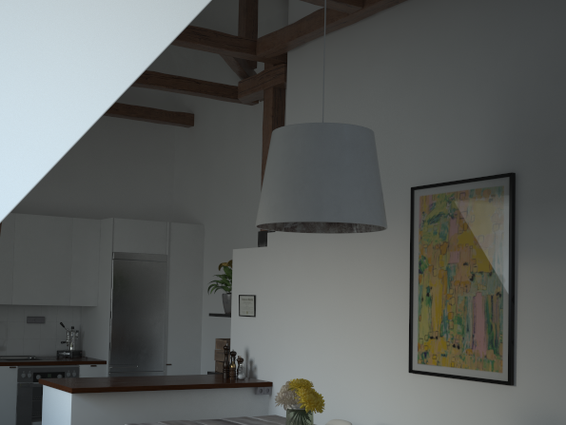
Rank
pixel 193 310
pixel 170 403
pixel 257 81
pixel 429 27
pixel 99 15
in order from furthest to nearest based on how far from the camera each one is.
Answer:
pixel 193 310 > pixel 257 81 > pixel 170 403 > pixel 429 27 > pixel 99 15

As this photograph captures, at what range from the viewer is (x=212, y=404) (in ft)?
20.9

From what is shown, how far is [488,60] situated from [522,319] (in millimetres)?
1527

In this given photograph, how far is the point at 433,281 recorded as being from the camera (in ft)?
17.2

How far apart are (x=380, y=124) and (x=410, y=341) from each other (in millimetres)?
1499

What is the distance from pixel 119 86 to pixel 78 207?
803cm

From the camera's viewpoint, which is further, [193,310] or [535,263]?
[193,310]

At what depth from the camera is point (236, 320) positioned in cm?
717

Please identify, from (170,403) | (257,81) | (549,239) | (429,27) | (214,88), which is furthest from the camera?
(214,88)

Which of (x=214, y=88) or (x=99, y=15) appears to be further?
(x=214, y=88)

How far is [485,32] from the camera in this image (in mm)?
5129

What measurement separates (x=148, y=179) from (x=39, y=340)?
2.20 meters

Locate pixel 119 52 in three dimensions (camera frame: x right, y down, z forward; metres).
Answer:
(-0.25, -0.24, 1.27)

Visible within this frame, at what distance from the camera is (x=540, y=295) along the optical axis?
4.63 m

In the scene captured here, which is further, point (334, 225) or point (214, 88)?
point (214, 88)

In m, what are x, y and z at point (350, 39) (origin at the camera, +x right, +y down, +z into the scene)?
(0.48, -1.23, 6.18)

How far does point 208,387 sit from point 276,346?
0.66 meters

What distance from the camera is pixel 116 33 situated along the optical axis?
127 cm

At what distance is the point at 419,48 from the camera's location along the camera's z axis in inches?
220

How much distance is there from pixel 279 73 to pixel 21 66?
585 cm

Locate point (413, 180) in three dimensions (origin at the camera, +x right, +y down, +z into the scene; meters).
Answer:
(0.83, -0.20, 5.52)

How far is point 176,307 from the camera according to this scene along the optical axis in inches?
346

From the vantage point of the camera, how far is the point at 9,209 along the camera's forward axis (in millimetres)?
1152
